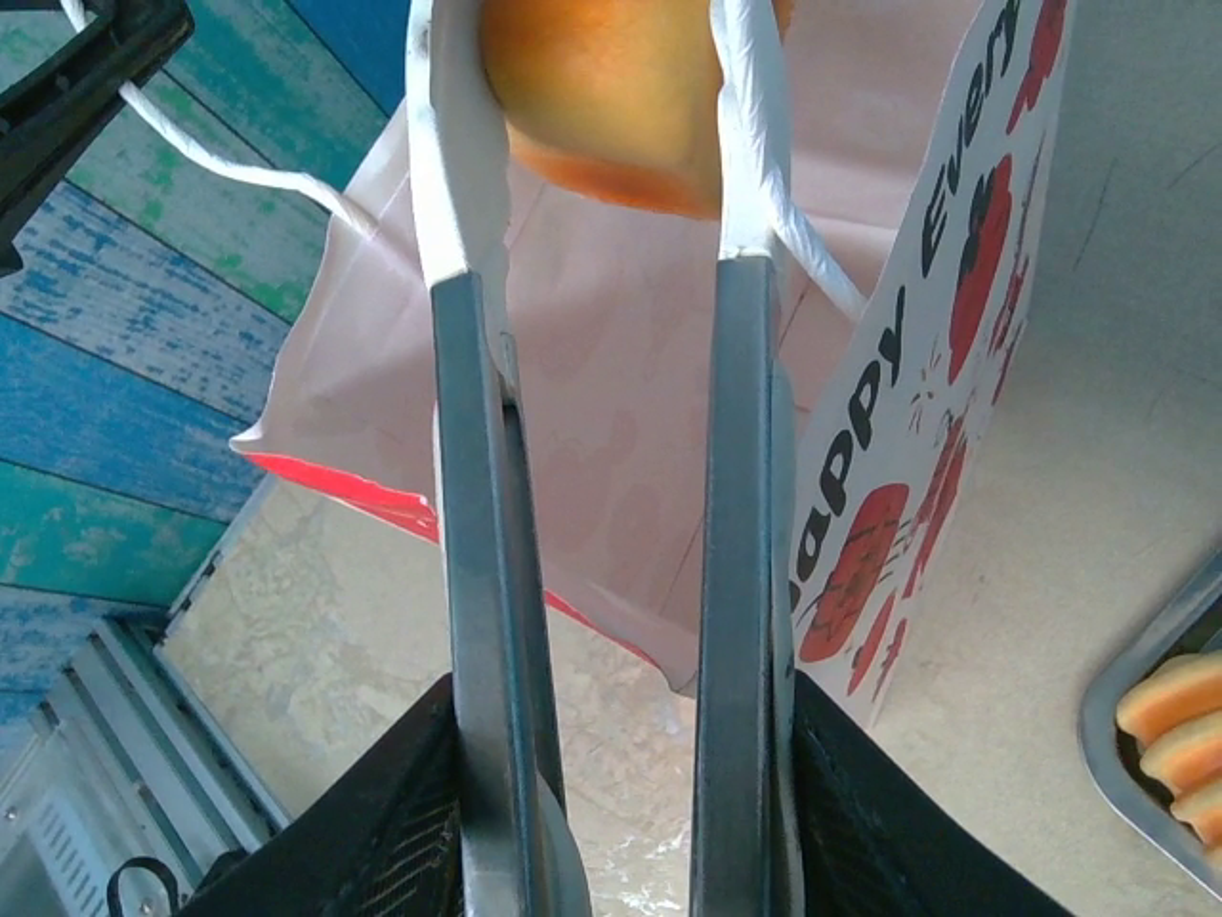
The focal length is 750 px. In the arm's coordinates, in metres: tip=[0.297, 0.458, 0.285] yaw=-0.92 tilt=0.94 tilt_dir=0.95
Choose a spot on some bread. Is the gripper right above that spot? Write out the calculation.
Bread: pixel (602, 96)
Spot straight below the gripper: (622, 709)
Offset right in the image: about 0.002 m
Offset up in the image: about 0.092 m
Image right, in the arm's axes = (cos(yaw), sin(yaw)) = (cos(-0.92), sin(-0.92)) = (0.606, -0.796)
Image up, in the arm's axes = (-sin(yaw), cos(yaw)) = (0.796, 0.606)
Move = offset right * image right + offset up * image up = 0.002 * (0.606, -0.796) + 0.092 * (0.796, 0.606) = (0.074, 0.054) m
Target = tip + move = (0.297, 0.458) + (0.074, 0.054) = (0.371, 0.512) m
Length of the move = sqrt(0.074^2 + 0.054^2) = 0.092 m
Lined up (within 0.02 m)? 0.092 >= 0.02, so no
